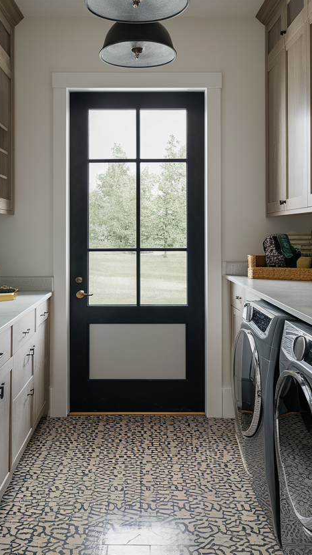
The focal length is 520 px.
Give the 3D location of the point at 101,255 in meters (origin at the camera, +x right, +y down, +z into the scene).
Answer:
(-0.38, -0.16, 3.62)

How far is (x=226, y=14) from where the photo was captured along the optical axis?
10.9 ft

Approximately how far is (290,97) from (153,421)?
2198mm

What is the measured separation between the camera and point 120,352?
3667 millimetres

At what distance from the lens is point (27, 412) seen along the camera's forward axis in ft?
9.47

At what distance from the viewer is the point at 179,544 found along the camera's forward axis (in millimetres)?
2193

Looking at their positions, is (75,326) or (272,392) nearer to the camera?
(272,392)

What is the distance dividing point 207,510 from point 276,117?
2.20m

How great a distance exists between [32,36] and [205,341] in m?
2.38

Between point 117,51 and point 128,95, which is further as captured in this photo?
point 128,95

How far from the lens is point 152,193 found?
3.58 m

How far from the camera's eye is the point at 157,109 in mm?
3523

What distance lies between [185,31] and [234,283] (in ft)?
5.62

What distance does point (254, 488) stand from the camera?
2542 millimetres

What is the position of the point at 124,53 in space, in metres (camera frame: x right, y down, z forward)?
(-0.13, -0.94, 2.10)

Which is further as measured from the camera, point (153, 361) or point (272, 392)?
point (153, 361)

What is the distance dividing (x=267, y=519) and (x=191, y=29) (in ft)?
9.43

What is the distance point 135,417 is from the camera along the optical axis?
3.61 m

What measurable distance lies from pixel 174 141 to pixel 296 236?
3.43ft

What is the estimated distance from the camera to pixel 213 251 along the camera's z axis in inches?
138

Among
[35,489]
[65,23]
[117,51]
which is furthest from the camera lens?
[65,23]

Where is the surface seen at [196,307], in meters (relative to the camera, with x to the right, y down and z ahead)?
(0.28, 0.20, 3.68)

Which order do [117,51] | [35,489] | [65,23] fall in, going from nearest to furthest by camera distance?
[117,51]
[35,489]
[65,23]
